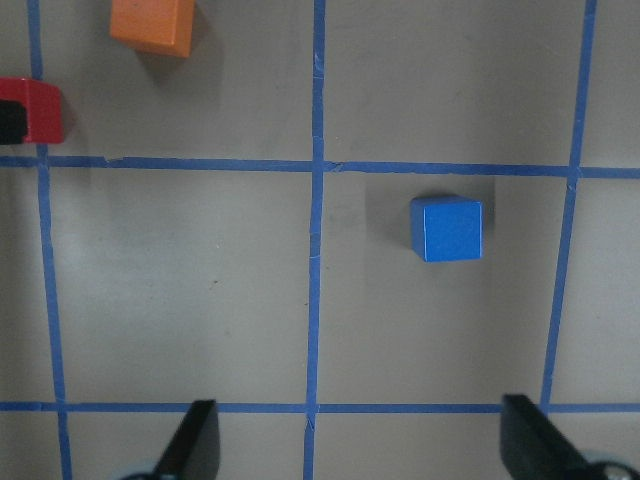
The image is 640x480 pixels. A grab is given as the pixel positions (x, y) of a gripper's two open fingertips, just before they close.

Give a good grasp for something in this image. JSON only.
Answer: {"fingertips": [[412, 259], [474, 194]]}

